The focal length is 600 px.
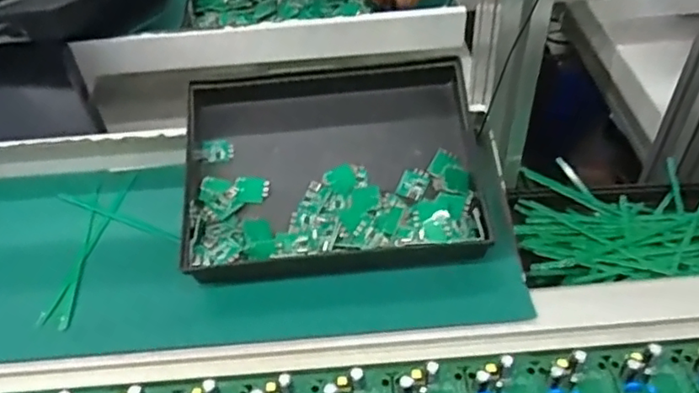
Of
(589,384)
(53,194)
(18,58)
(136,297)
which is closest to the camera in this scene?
(589,384)

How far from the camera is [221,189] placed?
1.580ft

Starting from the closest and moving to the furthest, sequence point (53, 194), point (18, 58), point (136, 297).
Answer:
point (136, 297) < point (53, 194) < point (18, 58)

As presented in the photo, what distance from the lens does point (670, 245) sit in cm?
55.8

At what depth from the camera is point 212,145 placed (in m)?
0.494

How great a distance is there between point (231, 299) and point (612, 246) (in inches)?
13.84

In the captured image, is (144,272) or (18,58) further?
(18,58)

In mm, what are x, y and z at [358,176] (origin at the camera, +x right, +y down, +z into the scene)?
(7, -16, 479)

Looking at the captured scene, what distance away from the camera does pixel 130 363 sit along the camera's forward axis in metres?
0.411

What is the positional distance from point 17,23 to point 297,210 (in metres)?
0.305

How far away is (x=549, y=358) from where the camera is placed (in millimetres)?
398

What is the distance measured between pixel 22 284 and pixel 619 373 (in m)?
0.433

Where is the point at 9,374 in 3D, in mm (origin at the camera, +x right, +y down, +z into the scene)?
(-232, 121, 407)

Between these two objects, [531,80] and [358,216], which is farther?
[531,80]

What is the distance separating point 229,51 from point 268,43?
45mm

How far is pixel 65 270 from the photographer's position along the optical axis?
46.2 cm

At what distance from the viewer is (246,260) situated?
0.431 meters

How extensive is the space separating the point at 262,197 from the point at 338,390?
164mm

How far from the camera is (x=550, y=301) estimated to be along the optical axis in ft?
1.377

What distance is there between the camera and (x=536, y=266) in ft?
1.800

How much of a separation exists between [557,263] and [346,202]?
21.6 cm

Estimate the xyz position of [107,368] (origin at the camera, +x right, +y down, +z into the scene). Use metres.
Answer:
(-0.166, 0.117, 0.409)

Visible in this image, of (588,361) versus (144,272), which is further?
(144,272)
